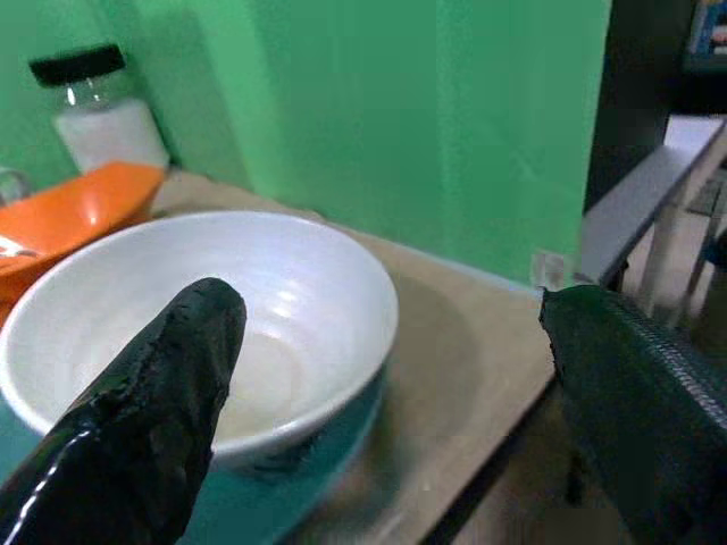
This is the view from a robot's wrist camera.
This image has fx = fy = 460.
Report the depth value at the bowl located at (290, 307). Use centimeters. 24.1
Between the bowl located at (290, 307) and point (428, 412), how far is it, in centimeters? 8.8
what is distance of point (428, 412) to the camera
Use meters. 0.212
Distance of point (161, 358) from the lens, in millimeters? 69
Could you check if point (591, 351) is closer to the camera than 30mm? No
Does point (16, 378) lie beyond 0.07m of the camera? Yes
